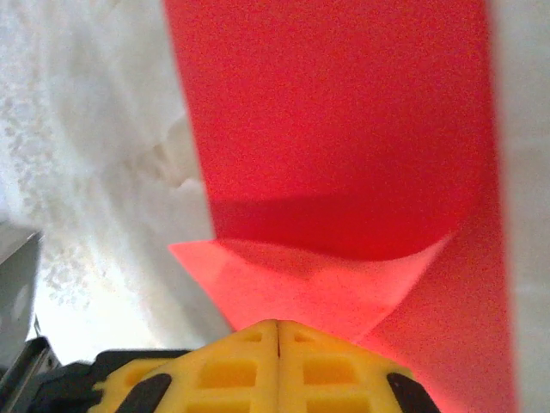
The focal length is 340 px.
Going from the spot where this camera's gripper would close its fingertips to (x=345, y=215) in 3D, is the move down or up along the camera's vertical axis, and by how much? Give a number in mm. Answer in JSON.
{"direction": "up", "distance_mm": 34}

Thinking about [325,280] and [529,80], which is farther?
[325,280]

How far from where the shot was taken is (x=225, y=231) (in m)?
0.132

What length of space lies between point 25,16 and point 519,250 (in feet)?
1.054

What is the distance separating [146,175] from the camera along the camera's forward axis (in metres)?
0.168

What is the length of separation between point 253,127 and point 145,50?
7.2cm

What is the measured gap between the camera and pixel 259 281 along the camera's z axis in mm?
123

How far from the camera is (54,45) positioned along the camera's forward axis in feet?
0.703

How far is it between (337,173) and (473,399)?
0.211 ft

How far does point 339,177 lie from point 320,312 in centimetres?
4.3

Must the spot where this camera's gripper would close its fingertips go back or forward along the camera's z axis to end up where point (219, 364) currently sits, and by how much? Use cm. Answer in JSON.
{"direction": "back", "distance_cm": 2.3}

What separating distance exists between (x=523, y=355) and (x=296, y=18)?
96 mm

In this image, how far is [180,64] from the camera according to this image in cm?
12.8

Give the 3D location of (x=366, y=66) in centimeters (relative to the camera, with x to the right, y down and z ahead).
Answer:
(2.1, -3.4, 7.9)

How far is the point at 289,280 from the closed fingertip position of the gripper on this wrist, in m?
0.022

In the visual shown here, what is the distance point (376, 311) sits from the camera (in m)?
0.091

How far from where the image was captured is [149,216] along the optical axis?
17.8 centimetres

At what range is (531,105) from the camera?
0.197 feet

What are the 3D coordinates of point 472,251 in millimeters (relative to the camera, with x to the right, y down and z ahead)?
(43, 9, 73)

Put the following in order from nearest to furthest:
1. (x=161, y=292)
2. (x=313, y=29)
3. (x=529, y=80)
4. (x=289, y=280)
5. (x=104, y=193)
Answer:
(x=529, y=80) → (x=313, y=29) → (x=289, y=280) → (x=161, y=292) → (x=104, y=193)

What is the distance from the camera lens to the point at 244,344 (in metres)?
0.076

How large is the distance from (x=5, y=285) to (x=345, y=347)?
97 mm

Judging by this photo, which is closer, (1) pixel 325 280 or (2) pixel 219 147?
(1) pixel 325 280

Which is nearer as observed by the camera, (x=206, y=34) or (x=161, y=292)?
(x=206, y=34)

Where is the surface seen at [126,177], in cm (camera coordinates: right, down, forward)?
(-8.2, -1.8, 18.6)

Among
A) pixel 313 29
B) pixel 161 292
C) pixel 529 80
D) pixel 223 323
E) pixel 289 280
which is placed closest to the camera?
pixel 529 80

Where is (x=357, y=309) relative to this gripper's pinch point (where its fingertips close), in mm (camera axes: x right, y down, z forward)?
(23, -7, 2)
